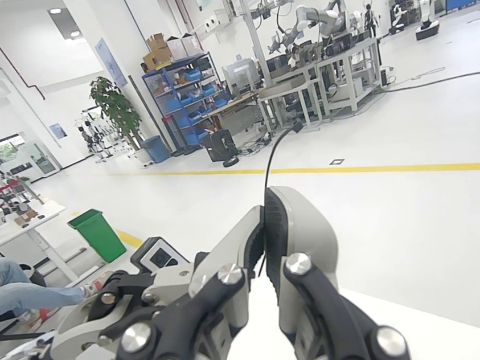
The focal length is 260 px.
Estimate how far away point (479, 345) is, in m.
0.33
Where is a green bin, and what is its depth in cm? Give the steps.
Pixel: (90, 223)
Edges: (81, 214), (121, 254)
Apparent size = √((121 - 81)² + (254 - 214)²) = 57 px
True size ≈ 53.2 cm
Depth = focal length × true size / apparent size = 260 × 53.2 / 57 = 242.7 cm
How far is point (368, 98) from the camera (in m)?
3.87
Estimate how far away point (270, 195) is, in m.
0.12
